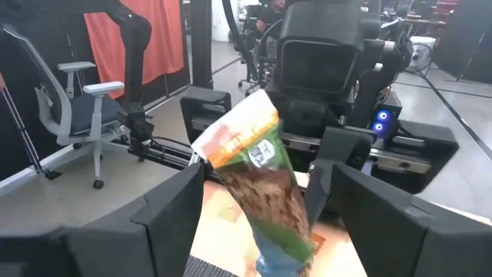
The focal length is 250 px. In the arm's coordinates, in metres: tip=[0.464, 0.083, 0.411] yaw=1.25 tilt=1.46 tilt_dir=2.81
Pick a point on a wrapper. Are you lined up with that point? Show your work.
Wrapper: at (240, 145)
Spot straight below the gripper: (269, 179)
Error right in the picture ≈ -0.015 m
Error up in the picture ≈ -0.013 m, ignoring height (the point only appears above the landing spot because of the viewpoint)
Picture right, in the arm's axes = (cos(yaw), sin(yaw)) = (cos(1.25), sin(1.25)) = (0.315, 0.949)
Picture up, in the arm's axes = (-sin(yaw), cos(yaw)) = (-0.949, 0.315)
Move = error right · picture right + error up · picture up = -0.015 · (0.315, 0.949) + (-0.013) · (-0.949, 0.315) = (0.008, -0.018) m
Goal = tip + move = (0.464, 0.083) + (0.008, -0.018) = (0.472, 0.065) m
Distance to move = √(0.008² + (-0.018)²) = 0.01970 m
Lined up (within 0.02 m)? 0.01970 < 0.02, so yes
